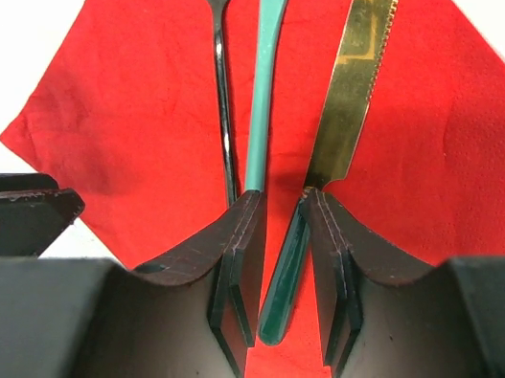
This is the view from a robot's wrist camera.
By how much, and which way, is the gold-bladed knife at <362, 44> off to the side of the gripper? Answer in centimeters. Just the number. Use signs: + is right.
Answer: 3
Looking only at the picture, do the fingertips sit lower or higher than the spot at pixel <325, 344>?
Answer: Higher.
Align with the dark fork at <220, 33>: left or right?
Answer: left
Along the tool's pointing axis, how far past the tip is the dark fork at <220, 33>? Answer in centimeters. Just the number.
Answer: 5
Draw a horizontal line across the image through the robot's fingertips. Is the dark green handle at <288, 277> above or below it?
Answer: Below.
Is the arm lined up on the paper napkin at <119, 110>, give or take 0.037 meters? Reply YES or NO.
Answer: NO.
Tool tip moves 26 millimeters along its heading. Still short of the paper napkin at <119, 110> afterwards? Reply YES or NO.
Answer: YES.
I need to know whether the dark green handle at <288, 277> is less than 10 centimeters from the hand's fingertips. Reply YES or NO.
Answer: YES.
